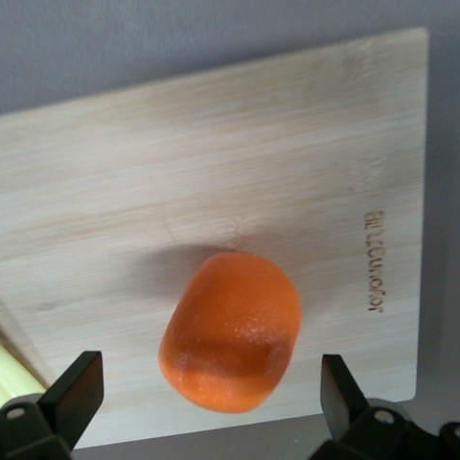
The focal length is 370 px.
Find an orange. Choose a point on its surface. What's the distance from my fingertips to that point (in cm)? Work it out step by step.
Where the fingertips would meet: at (212, 374), depth ~ 16.4 cm
Orange: at (231, 333), depth ~ 15.5 cm
Forward = object depth - fingertip depth = 15.5 - 16.4 = -0.9 cm
Right of the fingertips ~ 0.8 cm
Down from the fingertips ~ -2.1 cm
Straight-line distance = sqrt(forward**2 + right**2 + down**2) = sqrt((-0.9)**2 + 0.8**2 + (-2.1)**2) = 2.4 cm
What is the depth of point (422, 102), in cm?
17.7
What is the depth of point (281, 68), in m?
0.169
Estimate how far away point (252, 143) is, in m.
0.183
